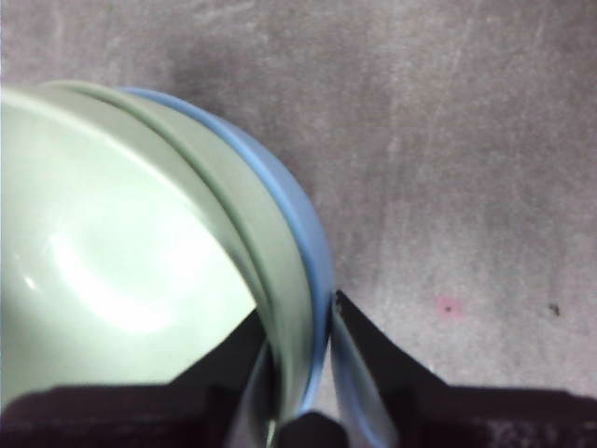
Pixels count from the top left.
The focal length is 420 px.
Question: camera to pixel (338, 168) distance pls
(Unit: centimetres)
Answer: 18.5 cm

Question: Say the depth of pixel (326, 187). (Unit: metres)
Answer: 0.186 m

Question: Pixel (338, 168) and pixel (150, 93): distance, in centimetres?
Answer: 8.1 cm

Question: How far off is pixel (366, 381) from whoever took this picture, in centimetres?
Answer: 8.2 cm

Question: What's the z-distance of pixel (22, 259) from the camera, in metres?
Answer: 0.153 m

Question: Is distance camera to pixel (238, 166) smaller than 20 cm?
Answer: Yep

